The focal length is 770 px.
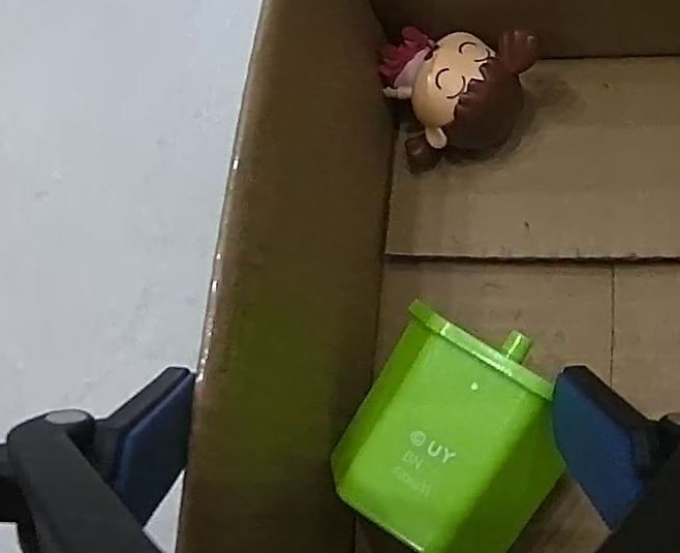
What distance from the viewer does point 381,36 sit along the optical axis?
22.6 cm

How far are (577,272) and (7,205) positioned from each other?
0.23 meters

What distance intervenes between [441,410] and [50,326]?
0.573 feet

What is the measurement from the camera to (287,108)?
174 millimetres

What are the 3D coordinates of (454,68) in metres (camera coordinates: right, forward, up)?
(0.032, 0.208, 0.058)

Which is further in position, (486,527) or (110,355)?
(110,355)

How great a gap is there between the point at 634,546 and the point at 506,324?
146 millimetres

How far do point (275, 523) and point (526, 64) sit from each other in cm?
13.8

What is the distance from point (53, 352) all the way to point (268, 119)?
155 millimetres

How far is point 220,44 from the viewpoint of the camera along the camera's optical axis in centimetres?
28.8

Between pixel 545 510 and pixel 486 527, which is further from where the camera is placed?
pixel 545 510

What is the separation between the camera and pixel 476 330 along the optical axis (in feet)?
0.71

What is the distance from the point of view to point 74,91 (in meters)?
0.31

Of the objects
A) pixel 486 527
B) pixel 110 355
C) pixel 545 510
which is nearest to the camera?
pixel 486 527

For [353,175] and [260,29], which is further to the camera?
[353,175]

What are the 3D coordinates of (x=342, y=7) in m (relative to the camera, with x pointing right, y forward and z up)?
(0.000, 0.198, 0.072)

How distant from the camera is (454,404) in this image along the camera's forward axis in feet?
0.53

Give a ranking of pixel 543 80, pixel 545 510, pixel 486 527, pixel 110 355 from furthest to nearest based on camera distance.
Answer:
pixel 110 355 → pixel 543 80 → pixel 545 510 → pixel 486 527

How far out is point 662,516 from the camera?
76mm

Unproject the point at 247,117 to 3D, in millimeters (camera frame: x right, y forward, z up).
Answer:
(-20, 161, 34)

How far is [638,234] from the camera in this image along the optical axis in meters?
0.20

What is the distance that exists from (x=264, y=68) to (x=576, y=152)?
10.3 centimetres

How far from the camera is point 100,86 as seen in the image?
1.004 feet
